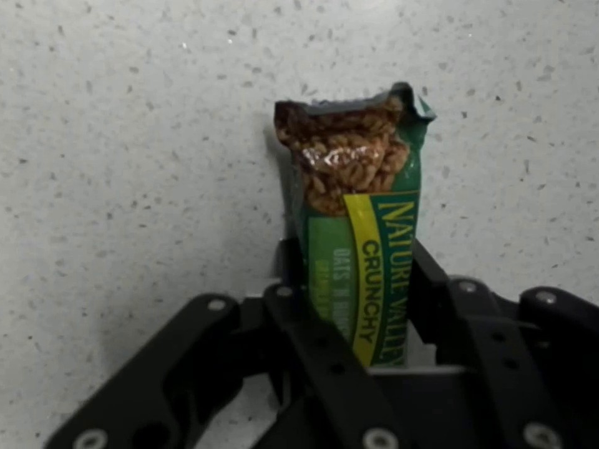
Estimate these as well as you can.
Query: Give the depth of the wrapped granola bar near 355,205 relative to the camera.
Result: Approx. 136mm.
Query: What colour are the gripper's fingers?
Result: Black.
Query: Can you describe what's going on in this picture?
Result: A black gripper is reaching in from the bottom of the view, with its fingers on either side of a wrapped Nature Valley Crunchy granola bar. The bar is over a pale, speckled surface, and nothing else is lying around it.
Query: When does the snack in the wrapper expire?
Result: Can't tell from the photo.
